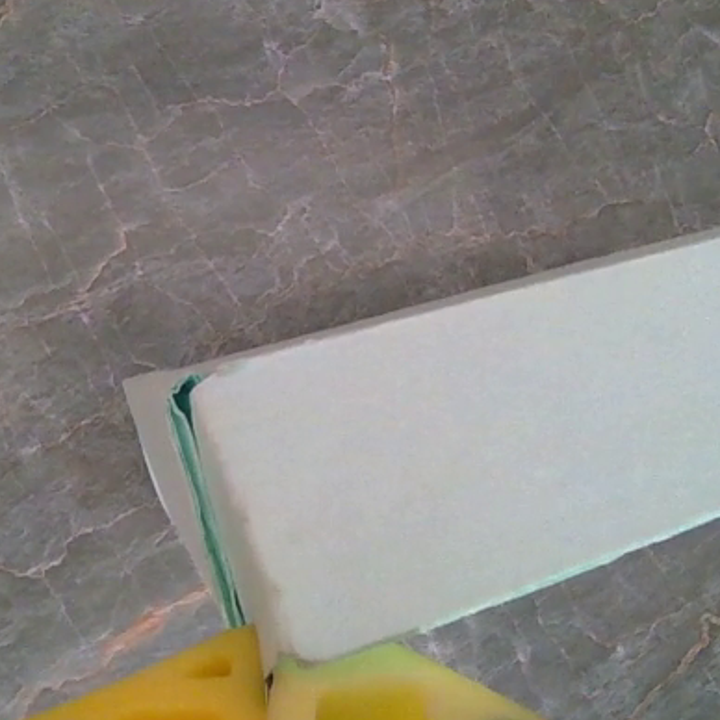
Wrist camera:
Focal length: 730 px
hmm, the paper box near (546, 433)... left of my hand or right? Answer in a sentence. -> Relative to the gripper, the paper box near (546, 433) is on the right.
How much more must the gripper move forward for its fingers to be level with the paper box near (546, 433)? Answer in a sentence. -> Projected onto the approach axis, the distance from the fingertips to the paper box near (546, 433) comes to 1.8 centimeters.
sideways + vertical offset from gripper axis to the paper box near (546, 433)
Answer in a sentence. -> The in-plane displacement from the gripper axis to the paper box near (546, 433) amounts to 3.8 centimeters right and 2.2 centimeters up.
